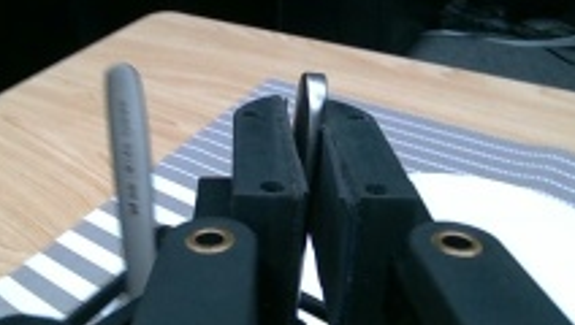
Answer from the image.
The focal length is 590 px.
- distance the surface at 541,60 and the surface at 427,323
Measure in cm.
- 188.4 cm
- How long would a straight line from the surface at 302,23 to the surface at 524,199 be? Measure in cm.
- 130.7 cm
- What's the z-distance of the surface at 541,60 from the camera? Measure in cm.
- 177.1 cm
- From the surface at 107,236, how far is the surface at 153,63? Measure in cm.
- 23.0 cm
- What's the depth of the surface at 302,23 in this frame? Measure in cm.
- 157.9 cm
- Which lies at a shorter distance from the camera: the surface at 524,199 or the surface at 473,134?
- the surface at 524,199
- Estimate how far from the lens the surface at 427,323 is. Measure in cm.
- 6.5 cm
